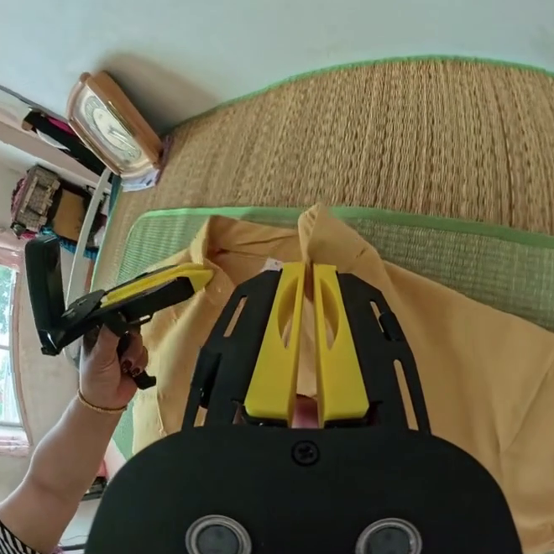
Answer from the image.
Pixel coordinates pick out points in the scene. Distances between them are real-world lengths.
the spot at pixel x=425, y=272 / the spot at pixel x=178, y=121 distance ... 672 millimeters
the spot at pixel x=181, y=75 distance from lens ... 363 millimeters
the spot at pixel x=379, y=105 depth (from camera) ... 231 millimeters
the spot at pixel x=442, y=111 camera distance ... 185 millimeters
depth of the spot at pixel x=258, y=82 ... 360 millimeters
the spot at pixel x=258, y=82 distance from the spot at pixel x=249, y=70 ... 31 millimeters
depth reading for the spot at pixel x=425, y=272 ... 184 millimeters
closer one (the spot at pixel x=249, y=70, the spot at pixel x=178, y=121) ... The spot at pixel x=249, y=70
